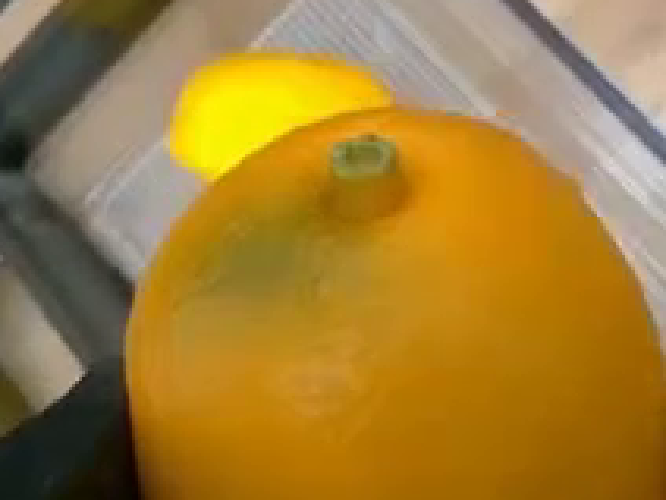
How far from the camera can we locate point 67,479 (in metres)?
0.08

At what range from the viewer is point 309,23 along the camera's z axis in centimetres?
32.0

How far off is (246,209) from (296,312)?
0.48 inches

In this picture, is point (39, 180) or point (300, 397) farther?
point (39, 180)

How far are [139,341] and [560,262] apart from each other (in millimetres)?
38

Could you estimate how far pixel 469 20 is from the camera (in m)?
0.30

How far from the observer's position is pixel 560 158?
0.29 m

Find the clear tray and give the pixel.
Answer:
(20,4)

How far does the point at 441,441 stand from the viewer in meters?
0.08

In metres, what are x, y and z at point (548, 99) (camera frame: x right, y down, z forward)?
(0.062, -0.044, 0.297)

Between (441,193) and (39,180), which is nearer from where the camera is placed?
(441,193)

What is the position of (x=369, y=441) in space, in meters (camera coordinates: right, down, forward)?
(0.003, 0.015, 0.079)

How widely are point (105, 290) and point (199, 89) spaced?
83mm

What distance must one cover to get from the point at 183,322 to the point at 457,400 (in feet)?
0.08

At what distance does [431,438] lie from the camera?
7.9 centimetres

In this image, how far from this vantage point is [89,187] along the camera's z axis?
34.1cm

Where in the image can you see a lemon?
(268,111)

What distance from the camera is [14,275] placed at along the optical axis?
332mm
